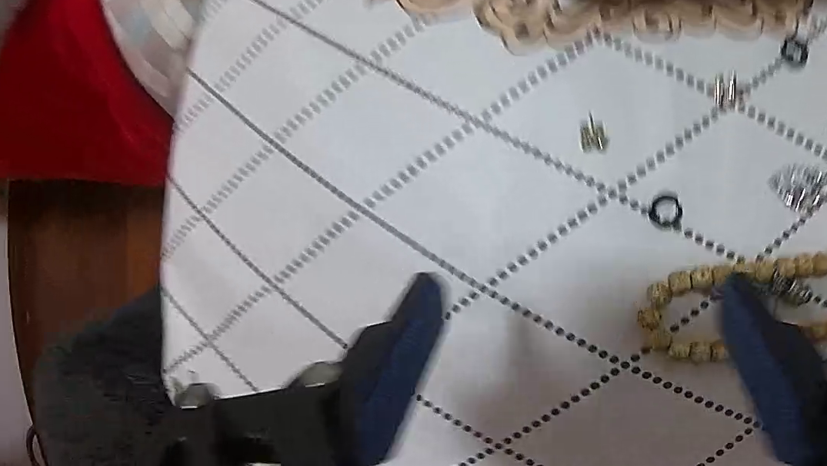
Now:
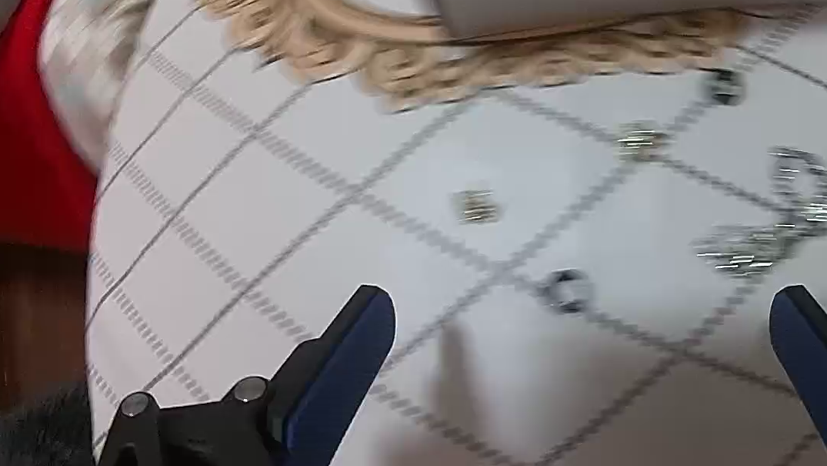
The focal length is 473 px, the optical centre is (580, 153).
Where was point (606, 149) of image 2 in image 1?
[698, 95]
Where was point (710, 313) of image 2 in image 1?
[777, 236]
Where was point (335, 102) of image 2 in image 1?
[449, 37]
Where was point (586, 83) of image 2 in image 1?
[682, 37]
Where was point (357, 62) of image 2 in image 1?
[468, 2]
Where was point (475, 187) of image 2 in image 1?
[588, 120]
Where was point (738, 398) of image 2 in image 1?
[791, 309]
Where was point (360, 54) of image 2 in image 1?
out of view
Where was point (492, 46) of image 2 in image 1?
out of view
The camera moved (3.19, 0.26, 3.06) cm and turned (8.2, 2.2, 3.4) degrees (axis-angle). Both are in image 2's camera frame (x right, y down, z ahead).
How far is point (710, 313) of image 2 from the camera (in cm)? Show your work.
Same point in image 1: (777, 236)
Lens distortion: too large to triangulate
Depth ≈ 14.2 cm
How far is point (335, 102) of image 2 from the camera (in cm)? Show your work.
Same point in image 1: (449, 37)
Lens distortion: too large to triangulate
Depth ≈ 17.2 cm
